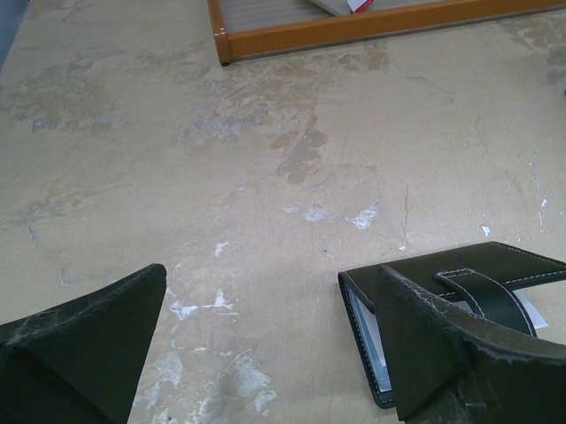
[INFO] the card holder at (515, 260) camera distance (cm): 19.1
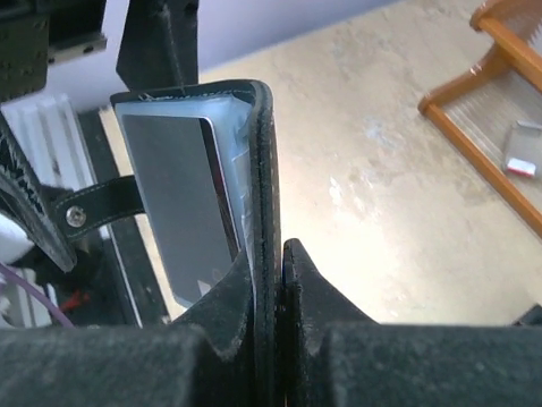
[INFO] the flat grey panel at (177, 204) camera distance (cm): 17.5
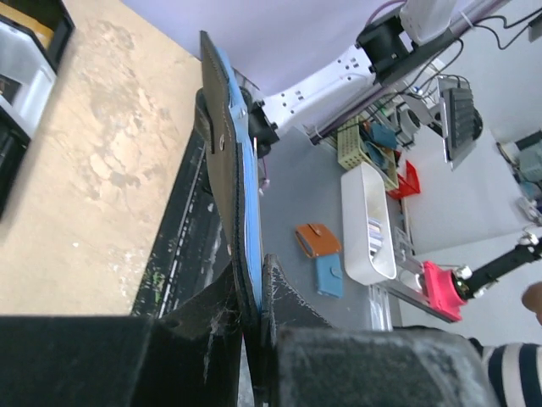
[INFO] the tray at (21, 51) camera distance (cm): 43.1
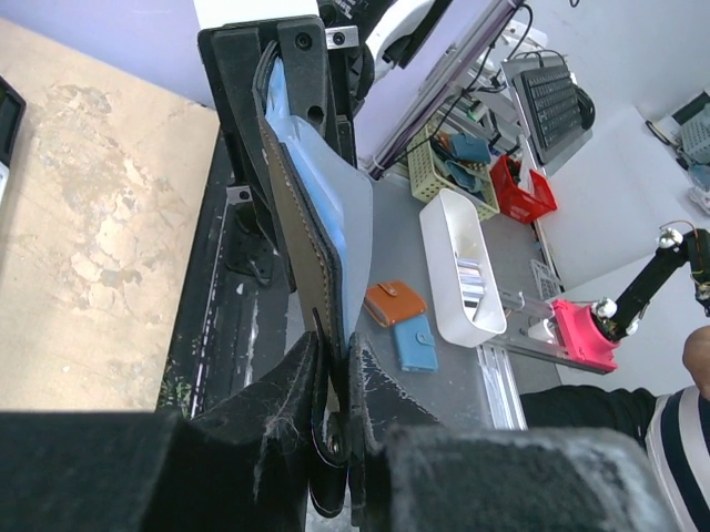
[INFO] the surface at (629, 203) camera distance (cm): 265.1
